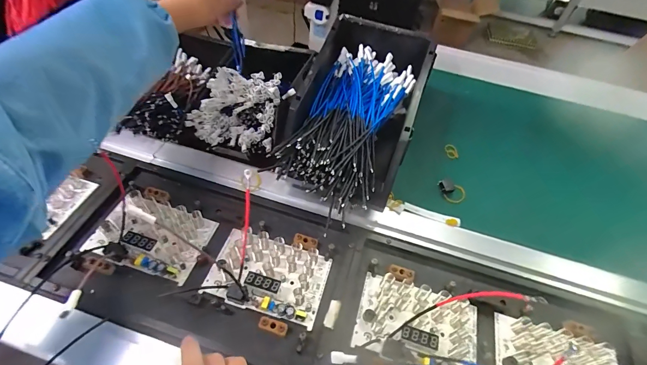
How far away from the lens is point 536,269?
0.44 m

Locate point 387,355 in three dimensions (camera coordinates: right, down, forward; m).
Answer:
(0.069, 0.186, 0.359)

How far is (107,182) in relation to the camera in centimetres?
46.8

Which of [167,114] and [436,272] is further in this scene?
[167,114]

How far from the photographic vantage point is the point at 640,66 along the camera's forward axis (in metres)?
0.96

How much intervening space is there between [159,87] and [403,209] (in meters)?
0.50

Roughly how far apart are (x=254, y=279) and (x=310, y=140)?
0.580 ft

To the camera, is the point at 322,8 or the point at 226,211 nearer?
the point at 226,211

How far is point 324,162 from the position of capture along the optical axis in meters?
0.40

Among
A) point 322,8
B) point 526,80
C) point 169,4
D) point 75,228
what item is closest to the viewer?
point 75,228

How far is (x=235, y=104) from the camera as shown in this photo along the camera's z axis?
0.52m

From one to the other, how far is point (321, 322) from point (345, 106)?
27.7 cm

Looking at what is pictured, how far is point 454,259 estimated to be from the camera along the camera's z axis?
1.448ft

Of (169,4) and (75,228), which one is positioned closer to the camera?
(75,228)

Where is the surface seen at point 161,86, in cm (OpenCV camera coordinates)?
(-30.3, -17.9, 62.2)

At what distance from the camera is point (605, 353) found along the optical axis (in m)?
0.37

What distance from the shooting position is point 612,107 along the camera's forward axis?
22.23 inches

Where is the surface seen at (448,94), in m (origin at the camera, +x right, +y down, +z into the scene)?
(0.223, -0.157, 0.591)

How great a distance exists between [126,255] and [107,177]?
13.8 centimetres

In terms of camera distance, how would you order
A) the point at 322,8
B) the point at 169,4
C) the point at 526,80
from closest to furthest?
the point at 169,4 → the point at 526,80 → the point at 322,8

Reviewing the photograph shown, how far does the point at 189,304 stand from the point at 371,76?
0.40 metres

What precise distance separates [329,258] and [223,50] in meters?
0.46

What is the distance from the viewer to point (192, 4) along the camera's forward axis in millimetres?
505
